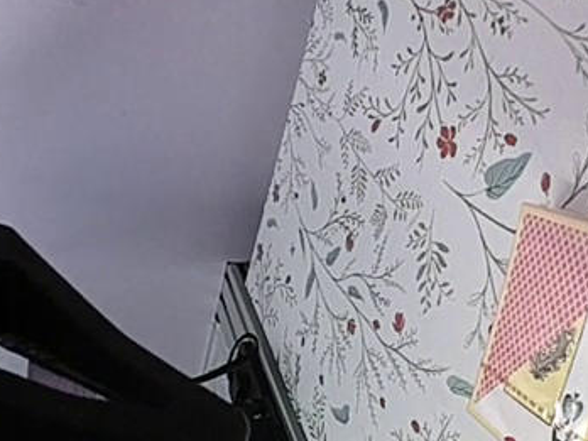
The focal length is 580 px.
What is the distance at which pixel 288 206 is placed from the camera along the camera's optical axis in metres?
0.500

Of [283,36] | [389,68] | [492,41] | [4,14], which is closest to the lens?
[492,41]

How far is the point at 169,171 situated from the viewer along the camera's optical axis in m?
0.586

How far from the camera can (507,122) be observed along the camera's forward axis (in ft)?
0.836

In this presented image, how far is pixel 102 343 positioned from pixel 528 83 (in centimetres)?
21.6

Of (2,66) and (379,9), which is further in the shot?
(2,66)

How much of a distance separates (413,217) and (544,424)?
0.157 m

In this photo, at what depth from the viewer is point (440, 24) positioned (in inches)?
12.15

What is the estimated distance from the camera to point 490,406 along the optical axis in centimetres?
21.6

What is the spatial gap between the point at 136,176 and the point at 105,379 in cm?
49.5

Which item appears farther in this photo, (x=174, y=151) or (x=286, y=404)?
(x=174, y=151)

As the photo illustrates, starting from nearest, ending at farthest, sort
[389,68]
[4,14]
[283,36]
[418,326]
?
1. [418,326]
2. [389,68]
3. [4,14]
4. [283,36]

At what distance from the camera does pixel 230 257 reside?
0.661m

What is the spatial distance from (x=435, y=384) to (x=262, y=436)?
8.79 inches

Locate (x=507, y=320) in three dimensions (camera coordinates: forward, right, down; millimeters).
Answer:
(216, 85, 37)

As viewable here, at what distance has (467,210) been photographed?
0.278 metres

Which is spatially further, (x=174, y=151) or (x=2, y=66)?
(x=174, y=151)

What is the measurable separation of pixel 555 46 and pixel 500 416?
0.155m

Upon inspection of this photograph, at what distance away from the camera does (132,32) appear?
506 millimetres

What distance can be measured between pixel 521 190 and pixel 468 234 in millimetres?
40

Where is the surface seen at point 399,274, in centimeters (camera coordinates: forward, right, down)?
(32.8, 6.1, 3.0)

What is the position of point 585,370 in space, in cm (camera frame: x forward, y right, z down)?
(17.5, 10.0, 4.8)

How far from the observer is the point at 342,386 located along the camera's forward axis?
0.377m
